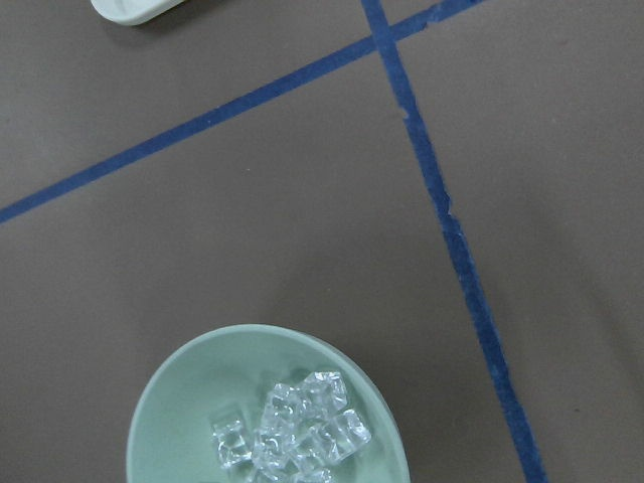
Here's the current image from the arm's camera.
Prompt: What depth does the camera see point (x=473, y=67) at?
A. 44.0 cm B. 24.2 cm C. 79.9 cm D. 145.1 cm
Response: B. 24.2 cm

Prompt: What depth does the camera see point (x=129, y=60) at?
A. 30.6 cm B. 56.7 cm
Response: A. 30.6 cm

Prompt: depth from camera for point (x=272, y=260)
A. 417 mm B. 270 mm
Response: B. 270 mm

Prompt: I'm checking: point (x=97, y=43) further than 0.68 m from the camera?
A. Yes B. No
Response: B. No

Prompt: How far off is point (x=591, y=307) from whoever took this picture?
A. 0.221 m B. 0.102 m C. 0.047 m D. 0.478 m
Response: A. 0.221 m

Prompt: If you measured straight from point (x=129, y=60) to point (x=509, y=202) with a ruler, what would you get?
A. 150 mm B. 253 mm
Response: B. 253 mm

